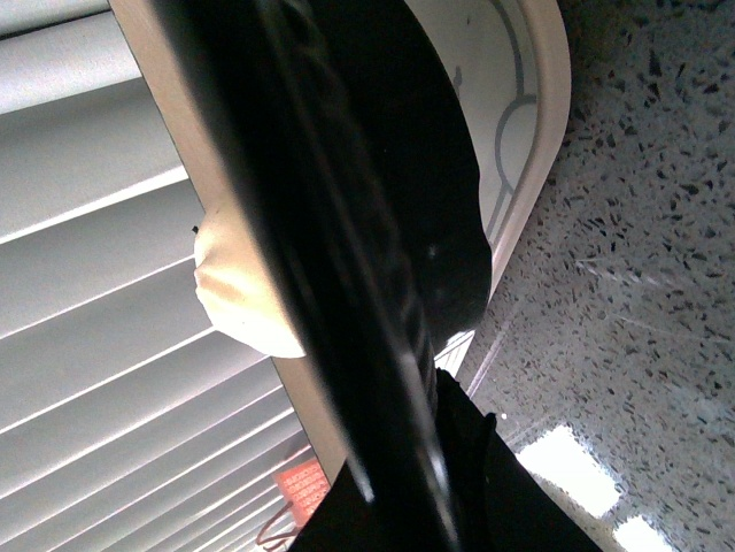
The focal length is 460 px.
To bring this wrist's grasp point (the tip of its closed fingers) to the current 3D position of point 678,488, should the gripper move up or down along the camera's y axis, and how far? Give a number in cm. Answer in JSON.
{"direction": "down", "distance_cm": 3.1}

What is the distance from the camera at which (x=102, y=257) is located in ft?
1.614

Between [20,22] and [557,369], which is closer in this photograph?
[557,369]

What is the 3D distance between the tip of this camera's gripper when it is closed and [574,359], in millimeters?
65

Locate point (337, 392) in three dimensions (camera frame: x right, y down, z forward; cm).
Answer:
(-0.4, 1.4, 5.6)

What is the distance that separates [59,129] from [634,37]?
0.451 m

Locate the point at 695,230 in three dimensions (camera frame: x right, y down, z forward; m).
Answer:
(0.063, -0.010, 0.087)

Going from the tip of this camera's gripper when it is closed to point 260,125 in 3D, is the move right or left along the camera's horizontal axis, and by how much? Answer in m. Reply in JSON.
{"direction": "left", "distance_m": 0.019}

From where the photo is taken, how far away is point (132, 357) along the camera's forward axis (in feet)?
1.997

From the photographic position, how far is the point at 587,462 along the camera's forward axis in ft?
0.502

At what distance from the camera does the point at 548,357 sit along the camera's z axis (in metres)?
0.149

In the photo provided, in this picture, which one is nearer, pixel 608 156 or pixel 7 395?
pixel 608 156

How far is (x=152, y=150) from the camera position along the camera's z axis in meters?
0.423

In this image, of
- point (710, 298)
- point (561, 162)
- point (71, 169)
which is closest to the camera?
point (710, 298)

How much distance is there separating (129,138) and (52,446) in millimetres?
508

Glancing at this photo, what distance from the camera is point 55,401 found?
582 mm

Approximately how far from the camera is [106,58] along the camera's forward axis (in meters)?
0.339

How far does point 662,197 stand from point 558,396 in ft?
0.273

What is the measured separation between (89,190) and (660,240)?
1.482ft

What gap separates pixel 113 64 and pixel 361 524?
0.398 meters

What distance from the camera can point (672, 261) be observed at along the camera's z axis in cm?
9.4

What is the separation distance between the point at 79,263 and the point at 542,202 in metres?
0.507

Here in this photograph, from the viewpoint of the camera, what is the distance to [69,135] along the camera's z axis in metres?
0.397

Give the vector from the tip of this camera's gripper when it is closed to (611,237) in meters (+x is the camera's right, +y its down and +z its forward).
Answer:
(0.049, -0.033, 0.005)

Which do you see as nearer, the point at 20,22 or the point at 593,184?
the point at 593,184

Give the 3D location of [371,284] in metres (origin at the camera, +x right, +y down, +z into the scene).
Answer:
(0.000, 0.000, 0.056)

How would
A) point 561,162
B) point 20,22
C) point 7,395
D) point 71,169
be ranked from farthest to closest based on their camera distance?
1. point 7,395
2. point 71,169
3. point 20,22
4. point 561,162
